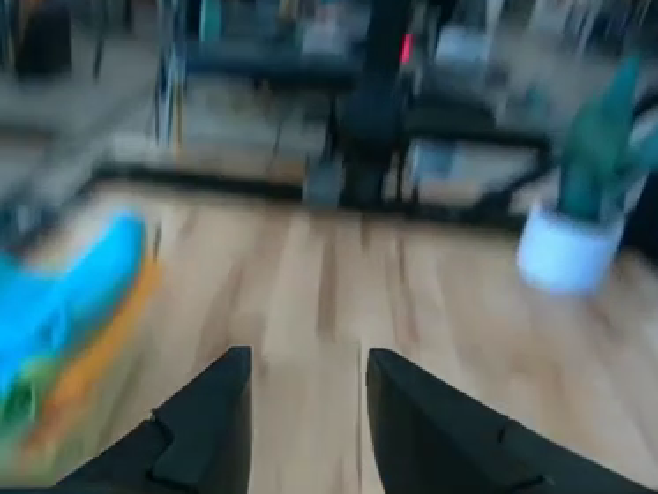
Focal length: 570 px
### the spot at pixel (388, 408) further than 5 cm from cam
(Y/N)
Y

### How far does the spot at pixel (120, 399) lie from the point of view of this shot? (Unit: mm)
398 mm

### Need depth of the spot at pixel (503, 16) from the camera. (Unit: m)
3.811 m

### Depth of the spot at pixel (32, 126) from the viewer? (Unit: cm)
272.8 cm

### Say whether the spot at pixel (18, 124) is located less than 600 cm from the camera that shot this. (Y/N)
Y

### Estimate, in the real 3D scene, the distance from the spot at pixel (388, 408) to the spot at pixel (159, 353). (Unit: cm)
39.0 cm

